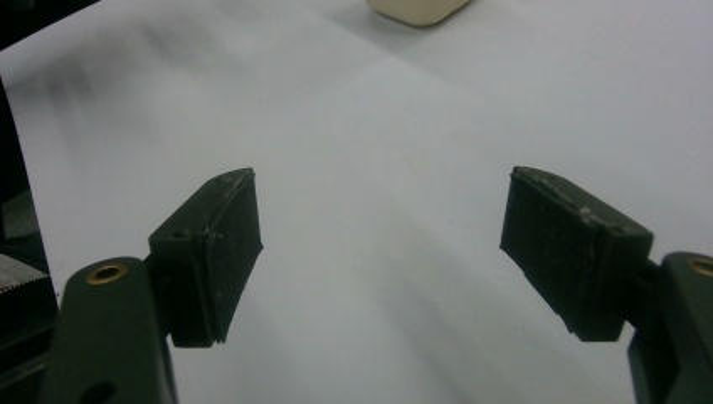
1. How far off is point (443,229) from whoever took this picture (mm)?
182
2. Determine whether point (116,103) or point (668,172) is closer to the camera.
point (668,172)
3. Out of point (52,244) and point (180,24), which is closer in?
point (52,244)
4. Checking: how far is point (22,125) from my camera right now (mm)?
326
